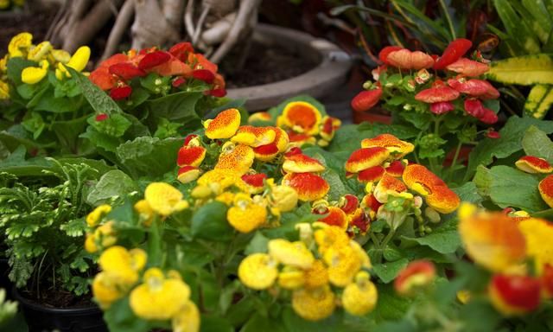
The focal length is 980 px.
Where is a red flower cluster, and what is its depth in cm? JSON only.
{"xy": [438, 86], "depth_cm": 90.2}
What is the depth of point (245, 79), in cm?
131.9
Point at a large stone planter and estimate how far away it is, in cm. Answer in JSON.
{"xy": [303, 81], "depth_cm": 121.7}
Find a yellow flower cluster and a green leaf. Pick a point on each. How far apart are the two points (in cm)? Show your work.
Yellow flower cluster: pixel (314, 272), depth ≈ 67.1 cm
Green leaf: pixel (506, 185), depth ≈ 86.2 cm
Gap across the image ≈ 18.5 cm
Depth gap = 86.2 − 67.1 = 19.1 cm
Total distance = √(gap across the image² + depth gap²) = √(18.5² + 19.1²) = 26.6 cm
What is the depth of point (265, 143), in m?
0.815
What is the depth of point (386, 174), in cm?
81.1
